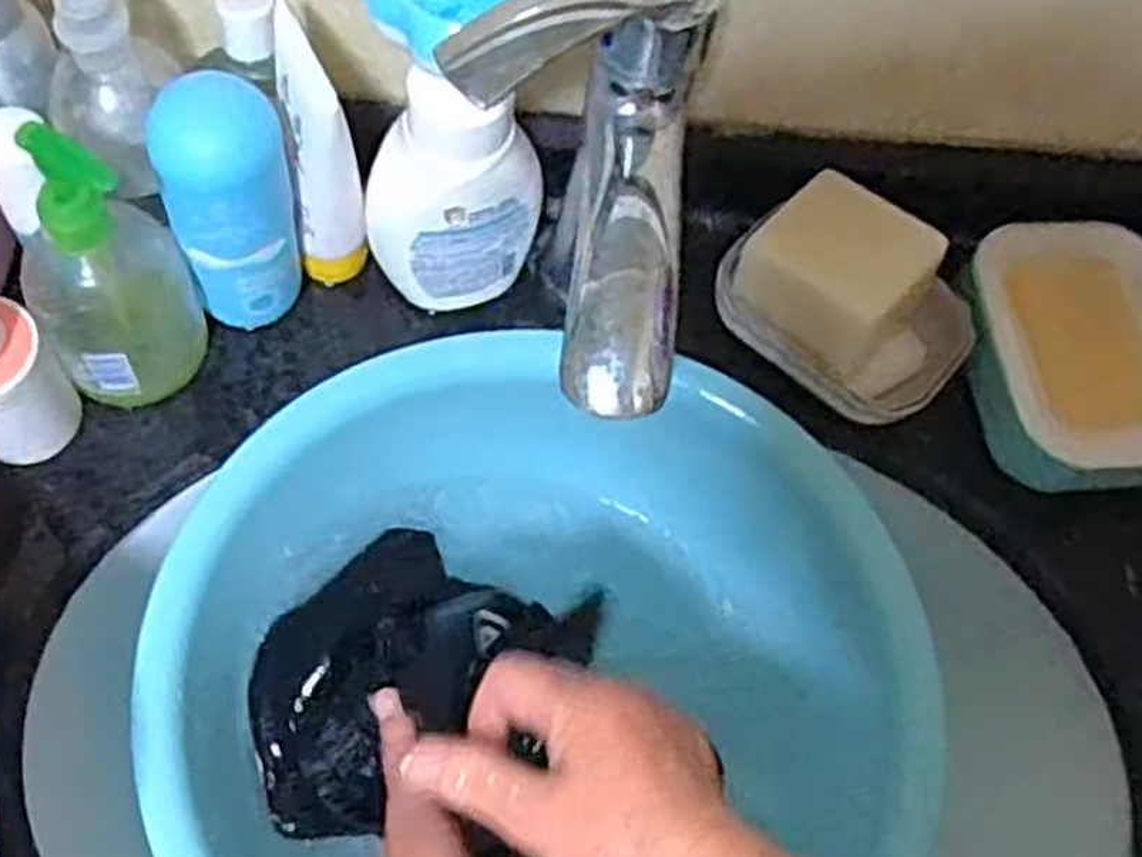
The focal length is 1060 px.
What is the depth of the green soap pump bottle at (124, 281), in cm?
45.8
